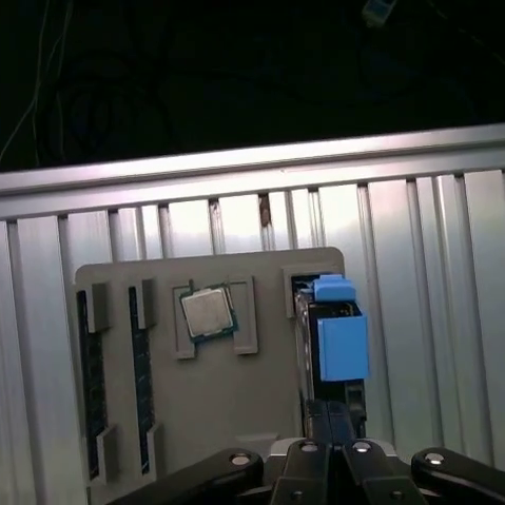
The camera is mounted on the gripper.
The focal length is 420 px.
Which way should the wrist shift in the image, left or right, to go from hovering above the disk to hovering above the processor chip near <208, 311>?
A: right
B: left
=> B
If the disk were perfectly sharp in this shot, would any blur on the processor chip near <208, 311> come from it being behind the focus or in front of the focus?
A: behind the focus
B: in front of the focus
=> A
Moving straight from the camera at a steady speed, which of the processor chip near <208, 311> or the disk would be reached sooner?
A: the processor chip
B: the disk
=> B
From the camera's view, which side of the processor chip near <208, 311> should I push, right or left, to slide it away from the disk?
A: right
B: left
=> A
